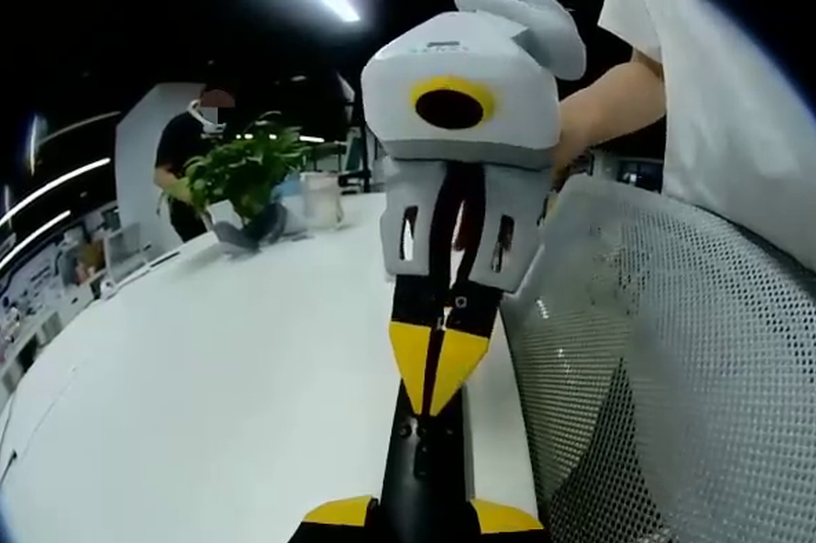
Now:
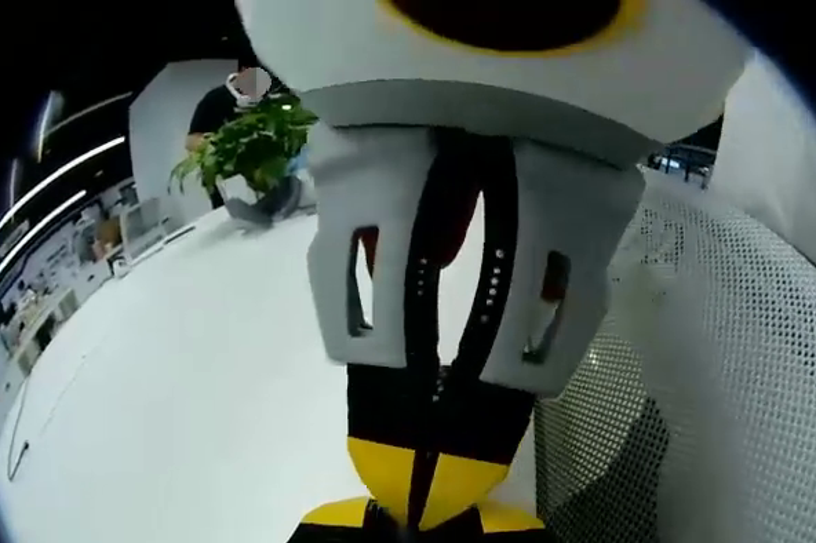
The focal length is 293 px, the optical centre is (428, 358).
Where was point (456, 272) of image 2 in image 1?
hidden
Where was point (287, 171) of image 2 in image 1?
[272, 198]
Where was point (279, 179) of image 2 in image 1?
[264, 206]
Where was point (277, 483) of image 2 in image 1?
[283, 469]
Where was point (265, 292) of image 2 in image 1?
[258, 308]
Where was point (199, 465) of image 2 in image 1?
[201, 459]
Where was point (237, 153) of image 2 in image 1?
[226, 178]
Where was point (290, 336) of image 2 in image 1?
[287, 345]
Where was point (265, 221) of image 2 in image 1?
[251, 246]
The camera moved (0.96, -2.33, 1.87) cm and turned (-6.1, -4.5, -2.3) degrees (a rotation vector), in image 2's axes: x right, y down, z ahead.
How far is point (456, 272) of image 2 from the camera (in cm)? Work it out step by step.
Match in image 1: hidden, so can't triangulate
Estimated depth ≈ 29.2 cm
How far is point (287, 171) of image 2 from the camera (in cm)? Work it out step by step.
Match in image 1: (272, 198)
Lens distortion: too large to triangulate
Estimated depth ≈ 47.5 cm
